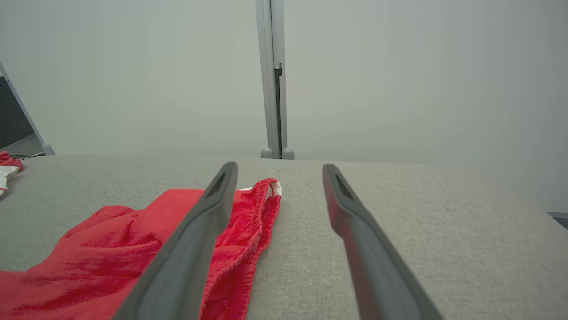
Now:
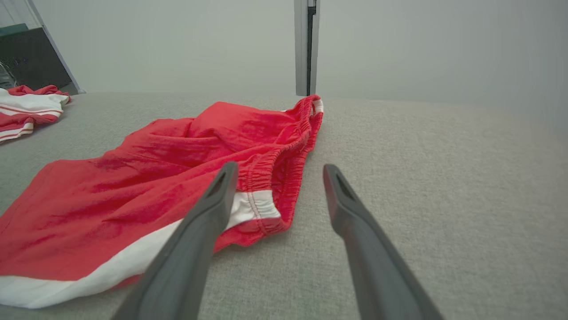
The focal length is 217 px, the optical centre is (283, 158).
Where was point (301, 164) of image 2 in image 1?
[251, 273]
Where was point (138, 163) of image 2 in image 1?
[64, 282]
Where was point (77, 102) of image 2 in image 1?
[28, 172]
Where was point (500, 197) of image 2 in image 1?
[465, 296]
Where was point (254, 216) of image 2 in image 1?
out of view
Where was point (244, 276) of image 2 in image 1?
out of view
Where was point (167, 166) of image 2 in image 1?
[99, 282]
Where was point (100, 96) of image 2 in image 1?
[55, 164]
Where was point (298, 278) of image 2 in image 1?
out of view
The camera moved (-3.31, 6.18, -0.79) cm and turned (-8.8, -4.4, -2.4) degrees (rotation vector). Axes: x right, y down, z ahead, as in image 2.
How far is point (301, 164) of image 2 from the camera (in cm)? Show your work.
In image 1: (251, 273)
Lens distortion: small
Without the rotation = (251, 273) rotated by (8.8, 4.4, 2.4) degrees = (266, 231)
Parallax in y = 231 - 164 = 67 px
Pixels from centre = 231 - 158 = 73 px
Depth = (focal length * move down - pixels from centre * move ahead) / parallax = (217 * 6.18 - 73 * (-0.79)) / 67 = (1341.06 - (-57.67)) / 67 = 1398.73 / 67 = 20.9 cm
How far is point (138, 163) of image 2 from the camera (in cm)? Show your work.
In image 1: (64, 282)
Lens distortion: too large to triangulate
Estimated depth: about 20.2 cm
